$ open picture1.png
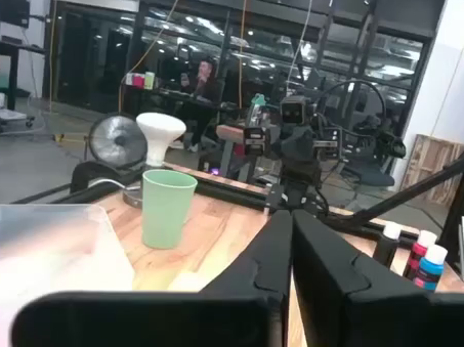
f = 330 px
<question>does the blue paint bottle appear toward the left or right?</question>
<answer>right</answer>
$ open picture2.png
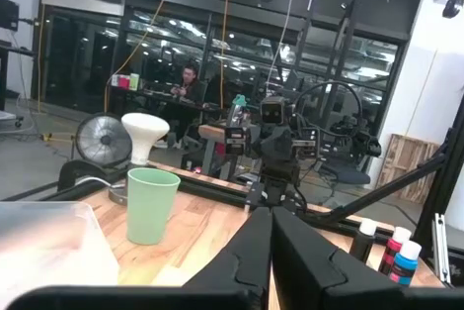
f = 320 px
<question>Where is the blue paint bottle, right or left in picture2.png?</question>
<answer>right</answer>
